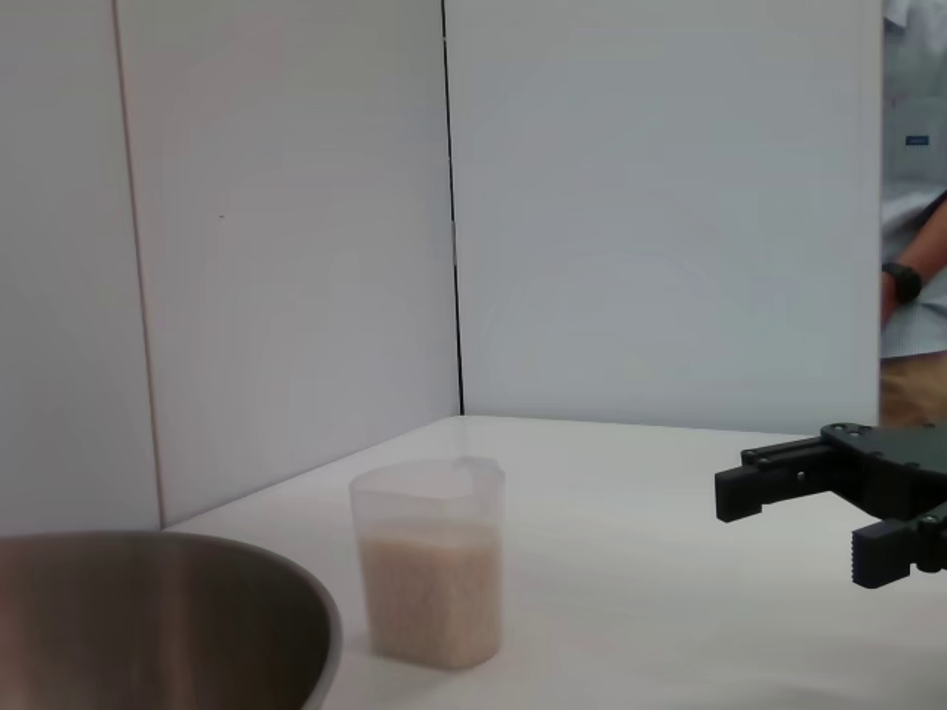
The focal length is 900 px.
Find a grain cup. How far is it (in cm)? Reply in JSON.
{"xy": [429, 516], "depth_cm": 37.1}
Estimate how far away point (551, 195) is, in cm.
87.4
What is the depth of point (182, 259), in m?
0.617
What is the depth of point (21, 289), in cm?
51.6
